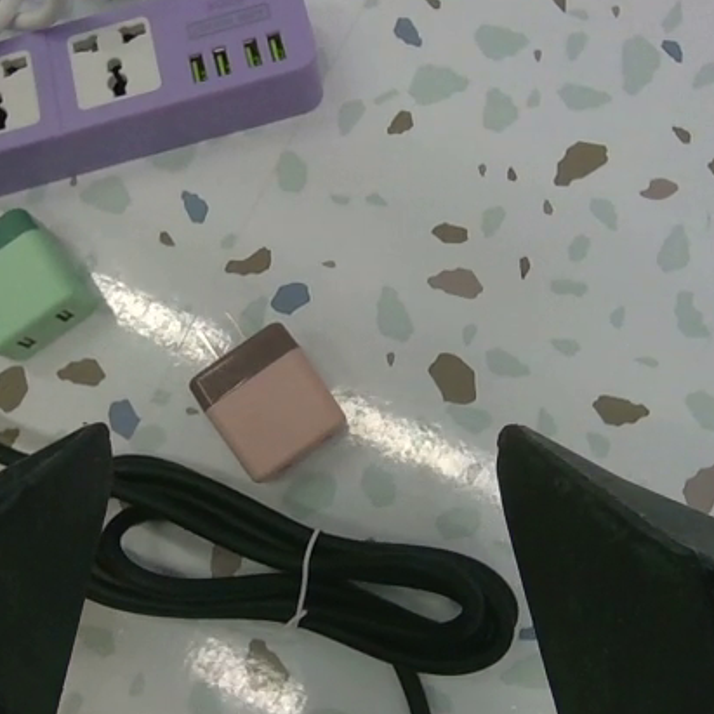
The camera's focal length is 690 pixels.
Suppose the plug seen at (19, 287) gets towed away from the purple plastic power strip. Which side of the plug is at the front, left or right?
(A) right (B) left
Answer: B
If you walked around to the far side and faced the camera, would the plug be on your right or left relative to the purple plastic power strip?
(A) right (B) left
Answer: A
